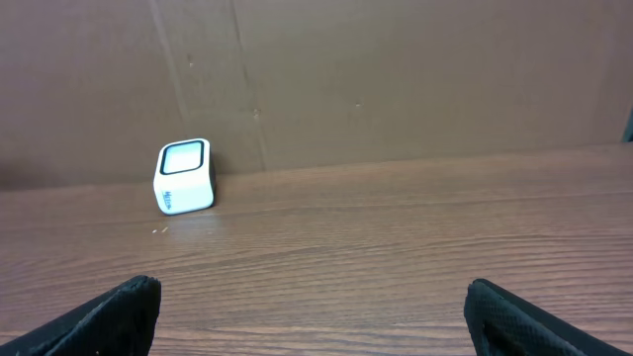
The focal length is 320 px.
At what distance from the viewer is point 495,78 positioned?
1.770 feet

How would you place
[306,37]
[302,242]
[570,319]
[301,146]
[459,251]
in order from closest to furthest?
1. [570,319]
2. [459,251]
3. [302,242]
4. [306,37]
5. [301,146]

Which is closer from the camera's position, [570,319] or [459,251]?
[570,319]

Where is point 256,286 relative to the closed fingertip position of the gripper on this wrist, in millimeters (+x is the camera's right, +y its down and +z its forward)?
(-63, 88, 264)

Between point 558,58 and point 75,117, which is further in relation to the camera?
point 75,117

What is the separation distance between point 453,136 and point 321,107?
249 mm

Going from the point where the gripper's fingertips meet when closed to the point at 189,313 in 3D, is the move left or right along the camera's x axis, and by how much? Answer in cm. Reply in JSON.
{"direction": "left", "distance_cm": 13.0}

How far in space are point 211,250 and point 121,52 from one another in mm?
418

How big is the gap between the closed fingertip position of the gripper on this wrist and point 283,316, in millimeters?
246

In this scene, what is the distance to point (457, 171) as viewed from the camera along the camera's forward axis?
1.797 feet

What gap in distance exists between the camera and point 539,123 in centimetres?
56.5

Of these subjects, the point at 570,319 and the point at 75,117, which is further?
the point at 75,117

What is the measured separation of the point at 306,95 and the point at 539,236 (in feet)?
1.351

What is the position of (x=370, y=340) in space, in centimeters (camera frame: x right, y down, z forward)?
(5.0, 14.4, 28.1)

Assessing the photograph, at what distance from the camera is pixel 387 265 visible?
362mm

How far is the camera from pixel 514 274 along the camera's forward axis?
1.078 feet

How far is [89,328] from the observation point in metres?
0.067

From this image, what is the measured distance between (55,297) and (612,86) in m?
0.872

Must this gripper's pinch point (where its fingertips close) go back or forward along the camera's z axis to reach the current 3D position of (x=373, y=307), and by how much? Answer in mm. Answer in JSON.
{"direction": "forward", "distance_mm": 218}

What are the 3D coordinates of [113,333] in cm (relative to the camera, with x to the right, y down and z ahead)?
(-4.7, 3.7, 7.5)

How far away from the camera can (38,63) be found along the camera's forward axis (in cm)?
60.7

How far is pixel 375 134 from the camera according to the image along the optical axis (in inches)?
23.73

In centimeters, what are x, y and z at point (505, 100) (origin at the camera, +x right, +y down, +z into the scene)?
(33.4, -13.3, 55.3)

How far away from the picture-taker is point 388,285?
336mm

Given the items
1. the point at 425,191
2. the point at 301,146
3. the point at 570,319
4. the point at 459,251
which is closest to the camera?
the point at 570,319

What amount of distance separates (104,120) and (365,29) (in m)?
0.539

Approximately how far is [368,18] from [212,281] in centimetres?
45.6
